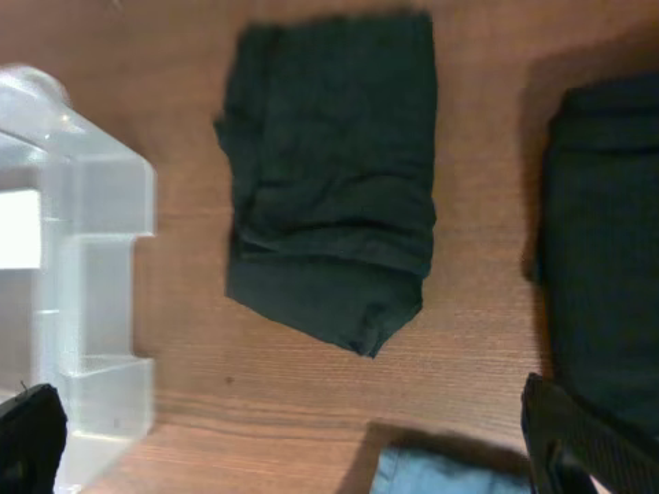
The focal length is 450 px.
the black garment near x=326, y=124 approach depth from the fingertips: 10.4 inches
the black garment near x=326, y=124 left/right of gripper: Right
